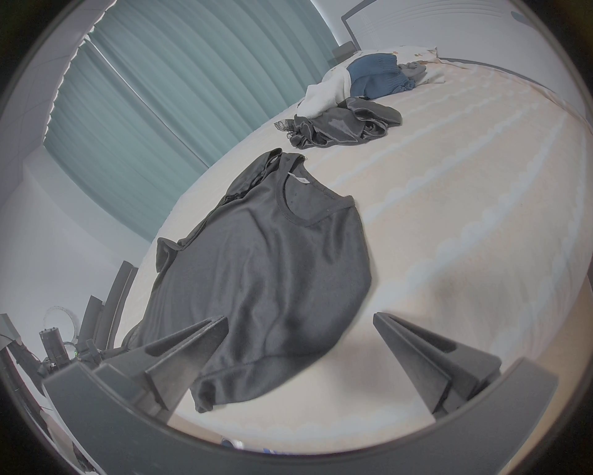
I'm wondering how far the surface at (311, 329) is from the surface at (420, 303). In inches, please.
3.2 in
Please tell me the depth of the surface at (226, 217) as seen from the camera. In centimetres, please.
31.5 cm
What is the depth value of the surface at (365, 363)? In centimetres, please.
8.3 cm
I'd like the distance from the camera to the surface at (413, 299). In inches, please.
3.5 in
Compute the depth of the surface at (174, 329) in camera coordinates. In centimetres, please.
20.8 cm
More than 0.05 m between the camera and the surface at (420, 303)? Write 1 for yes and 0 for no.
1
